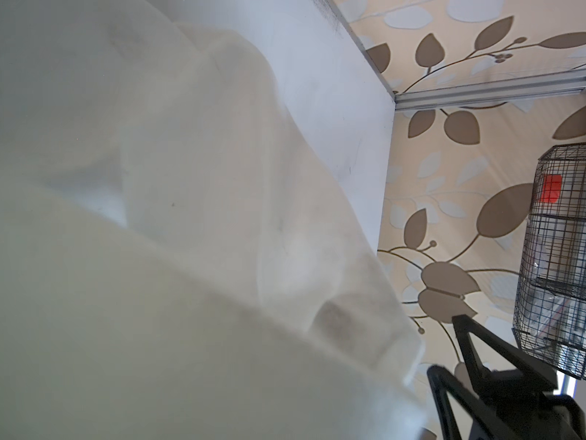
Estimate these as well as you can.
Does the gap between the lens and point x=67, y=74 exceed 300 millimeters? nope
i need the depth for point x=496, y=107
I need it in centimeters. Approximately 55.0 centimeters.
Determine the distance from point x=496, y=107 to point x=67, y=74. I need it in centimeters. I get 75.2 centimeters.
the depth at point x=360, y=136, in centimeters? Around 47.3 centimeters.
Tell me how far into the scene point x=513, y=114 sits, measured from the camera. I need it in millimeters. 530 millimeters from the camera.
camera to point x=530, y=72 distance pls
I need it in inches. Somewhere near 18.7 inches.
